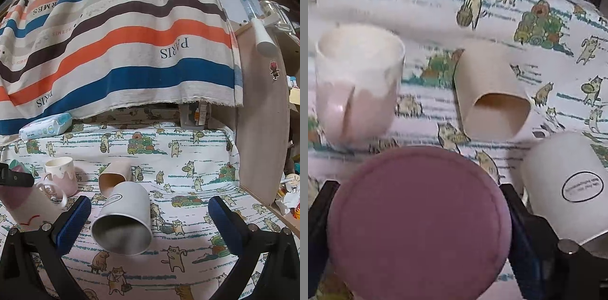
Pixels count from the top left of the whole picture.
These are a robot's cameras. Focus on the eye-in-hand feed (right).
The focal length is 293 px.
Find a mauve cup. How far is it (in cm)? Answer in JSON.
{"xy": [418, 232], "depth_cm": 8.8}
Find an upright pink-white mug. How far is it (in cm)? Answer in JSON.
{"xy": [358, 84], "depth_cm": 24.1}
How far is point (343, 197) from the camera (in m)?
0.094
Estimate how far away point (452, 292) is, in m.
0.079
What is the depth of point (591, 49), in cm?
37.7
